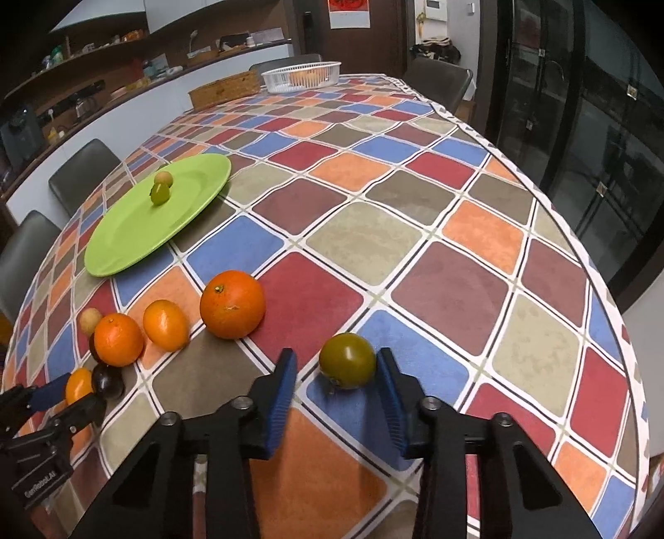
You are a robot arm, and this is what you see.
Input: Depth estimate for the white basket, please. A rough figure will do.
Output: 56 centimeters
Input: Estimate the distance between the camera and the green plate. A rough figure will do.
Output: 23 centimeters
Input: From this photo, how wide is the green tomato @ (347, 358)? A rough figure will do.
Output: 3 centimeters
